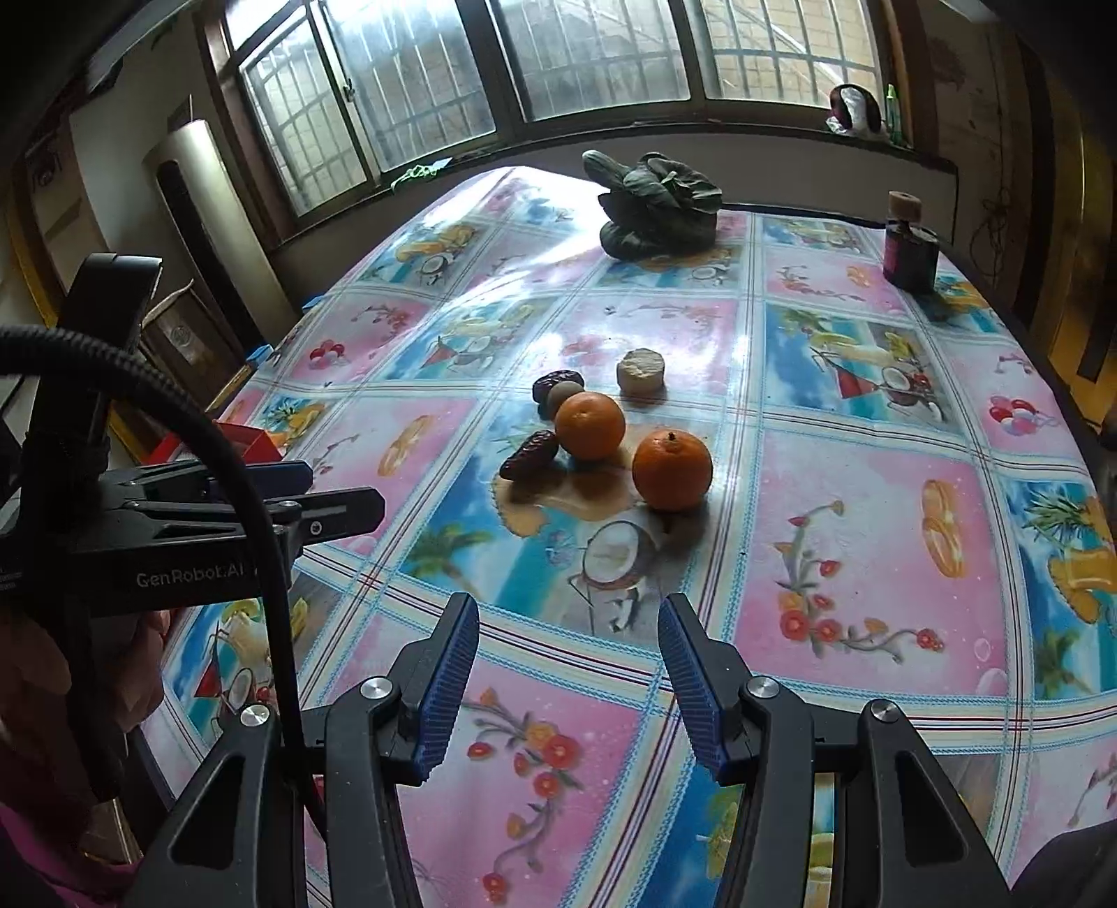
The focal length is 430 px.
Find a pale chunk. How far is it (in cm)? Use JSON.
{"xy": [640, 375], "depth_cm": 22.9}
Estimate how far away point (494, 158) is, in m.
1.05
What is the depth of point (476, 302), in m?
0.39
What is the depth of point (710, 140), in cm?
82.9
